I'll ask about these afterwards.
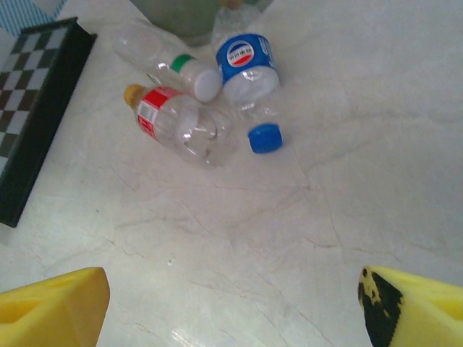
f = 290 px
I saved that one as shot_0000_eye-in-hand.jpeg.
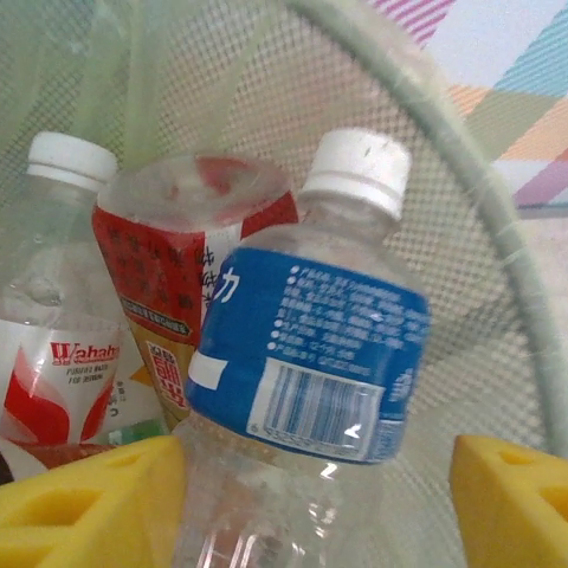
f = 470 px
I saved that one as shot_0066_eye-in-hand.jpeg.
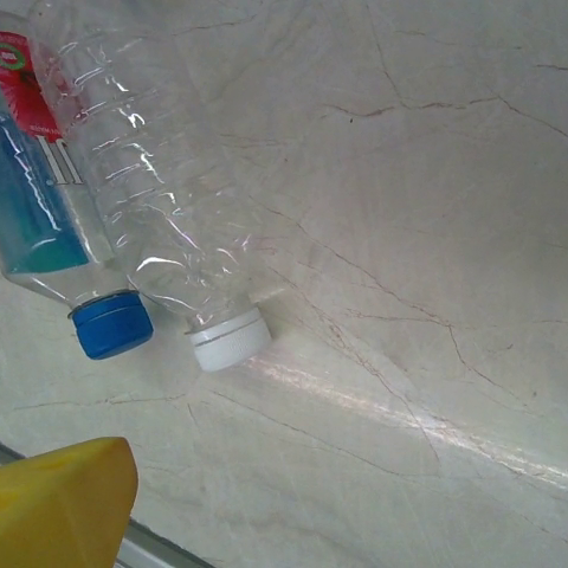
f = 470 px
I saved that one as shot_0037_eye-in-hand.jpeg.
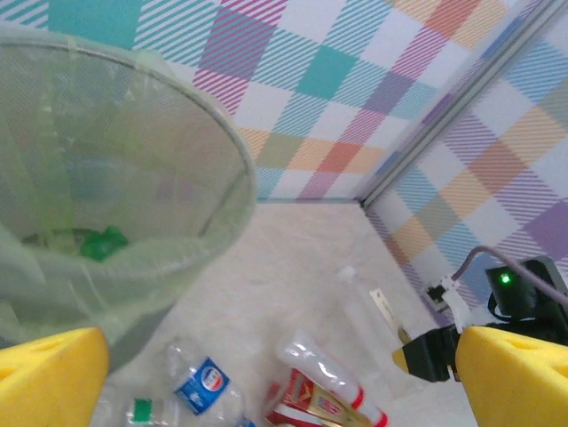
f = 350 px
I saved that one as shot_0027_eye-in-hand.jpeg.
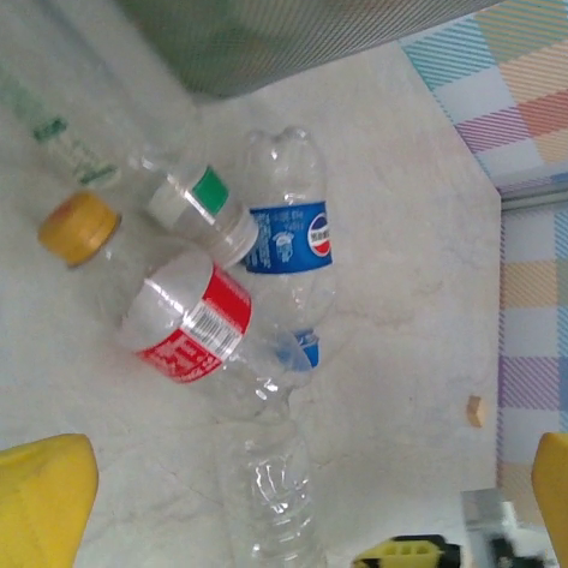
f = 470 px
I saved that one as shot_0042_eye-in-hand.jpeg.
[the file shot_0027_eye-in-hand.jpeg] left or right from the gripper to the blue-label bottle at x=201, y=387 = Left.
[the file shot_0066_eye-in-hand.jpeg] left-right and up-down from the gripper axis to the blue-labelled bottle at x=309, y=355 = 0.2 cm to the left, 1.0 cm up.
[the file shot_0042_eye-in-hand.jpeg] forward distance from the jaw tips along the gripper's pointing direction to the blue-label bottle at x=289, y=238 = 19.8 cm.
